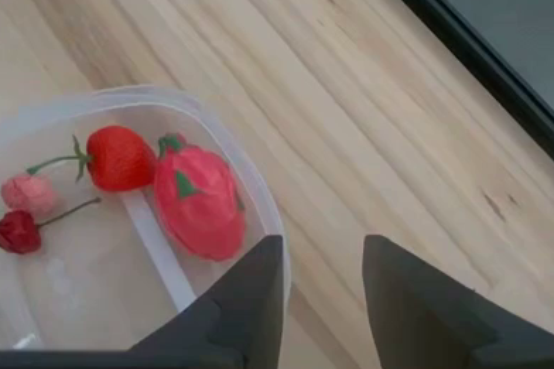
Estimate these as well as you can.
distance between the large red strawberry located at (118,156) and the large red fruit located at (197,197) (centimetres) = 5.4
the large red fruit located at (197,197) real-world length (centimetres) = 7.6
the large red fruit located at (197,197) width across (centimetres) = 4.4
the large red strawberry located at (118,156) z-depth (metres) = 0.257
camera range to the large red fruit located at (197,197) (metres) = 0.244
